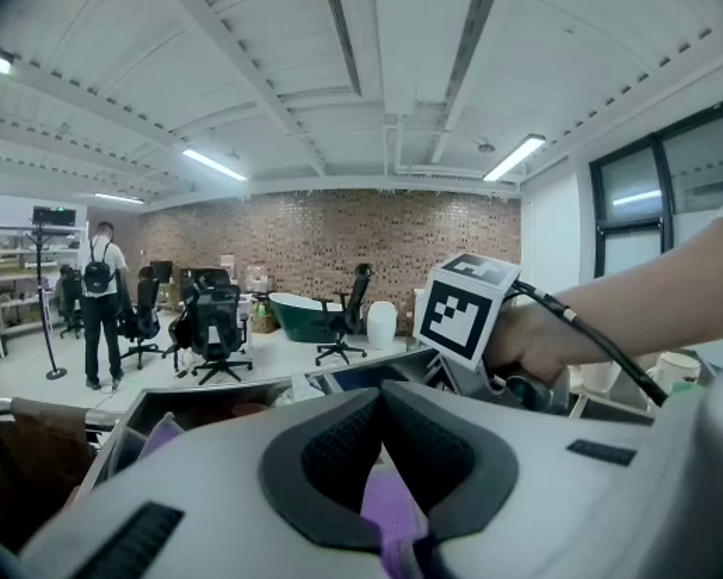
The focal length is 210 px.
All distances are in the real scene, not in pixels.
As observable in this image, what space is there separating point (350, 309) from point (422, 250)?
5.575 feet

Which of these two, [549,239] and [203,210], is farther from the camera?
[203,210]

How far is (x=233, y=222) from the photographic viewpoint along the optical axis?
11.939 ft

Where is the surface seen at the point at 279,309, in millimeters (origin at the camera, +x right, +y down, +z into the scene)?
(-1206, 291, 3045)

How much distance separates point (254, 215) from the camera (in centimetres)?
358.1

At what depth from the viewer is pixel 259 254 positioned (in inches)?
143.18

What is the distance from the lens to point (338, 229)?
345.0 cm

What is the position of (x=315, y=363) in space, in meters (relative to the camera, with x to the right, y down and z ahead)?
(-0.551, 0.891, 2.471)

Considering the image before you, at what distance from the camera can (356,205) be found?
337.3 cm

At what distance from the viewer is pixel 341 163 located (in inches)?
127.17

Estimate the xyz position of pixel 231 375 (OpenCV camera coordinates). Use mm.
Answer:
(-1340, 882, 1957)

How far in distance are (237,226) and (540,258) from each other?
5.202 meters

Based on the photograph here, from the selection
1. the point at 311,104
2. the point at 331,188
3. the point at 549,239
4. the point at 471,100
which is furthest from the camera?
the point at 331,188

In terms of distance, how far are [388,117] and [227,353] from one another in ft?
9.795

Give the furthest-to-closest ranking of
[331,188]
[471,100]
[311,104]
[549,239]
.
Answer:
[331,188]
[549,239]
[311,104]
[471,100]

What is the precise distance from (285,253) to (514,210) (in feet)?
13.513

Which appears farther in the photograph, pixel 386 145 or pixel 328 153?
pixel 328 153

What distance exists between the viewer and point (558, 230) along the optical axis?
2137mm

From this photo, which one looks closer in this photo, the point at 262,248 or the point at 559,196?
the point at 559,196

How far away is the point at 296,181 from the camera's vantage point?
337.8 centimetres

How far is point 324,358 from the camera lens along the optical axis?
2658 millimetres

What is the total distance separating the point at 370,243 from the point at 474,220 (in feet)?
5.903

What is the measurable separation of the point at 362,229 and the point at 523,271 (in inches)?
112.73
